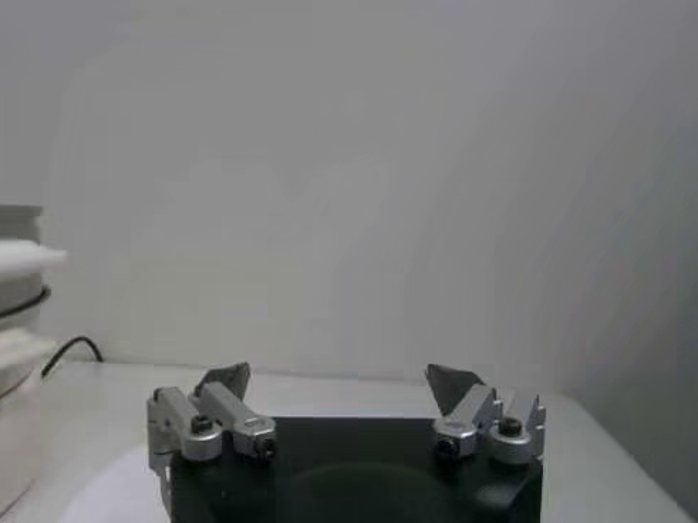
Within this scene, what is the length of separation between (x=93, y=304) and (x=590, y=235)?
2.138ft

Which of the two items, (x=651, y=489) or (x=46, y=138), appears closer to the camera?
(x=651, y=489)

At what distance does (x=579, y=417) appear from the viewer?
52.5 centimetres

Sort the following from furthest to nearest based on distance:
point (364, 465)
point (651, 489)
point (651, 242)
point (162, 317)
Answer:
point (162, 317) → point (651, 242) → point (651, 489) → point (364, 465)

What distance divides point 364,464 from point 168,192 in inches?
21.33

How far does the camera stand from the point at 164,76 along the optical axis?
1.900 ft

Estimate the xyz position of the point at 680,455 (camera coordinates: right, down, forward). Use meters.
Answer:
(0.407, 0.239, 0.597)

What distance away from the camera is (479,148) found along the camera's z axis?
56.2 centimetres

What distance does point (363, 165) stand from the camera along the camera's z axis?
0.574 metres

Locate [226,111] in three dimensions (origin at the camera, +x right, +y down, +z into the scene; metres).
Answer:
(-0.155, -0.189, 0.579)

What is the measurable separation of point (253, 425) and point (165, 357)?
53.7cm

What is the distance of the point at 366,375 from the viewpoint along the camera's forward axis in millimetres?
609

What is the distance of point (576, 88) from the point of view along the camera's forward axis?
54.5cm

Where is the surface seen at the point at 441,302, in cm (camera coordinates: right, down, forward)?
(11.4, 5.1, 59.0)

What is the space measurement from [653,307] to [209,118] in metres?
0.588

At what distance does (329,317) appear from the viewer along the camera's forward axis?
603 millimetres

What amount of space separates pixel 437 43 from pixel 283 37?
0.183 m

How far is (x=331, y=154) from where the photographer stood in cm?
57.5

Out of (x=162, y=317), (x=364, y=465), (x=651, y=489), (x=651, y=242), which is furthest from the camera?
(x=162, y=317)

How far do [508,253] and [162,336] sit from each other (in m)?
0.464

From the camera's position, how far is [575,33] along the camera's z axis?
1.760 feet

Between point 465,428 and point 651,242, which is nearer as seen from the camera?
point 465,428

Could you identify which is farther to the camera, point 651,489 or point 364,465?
point 651,489
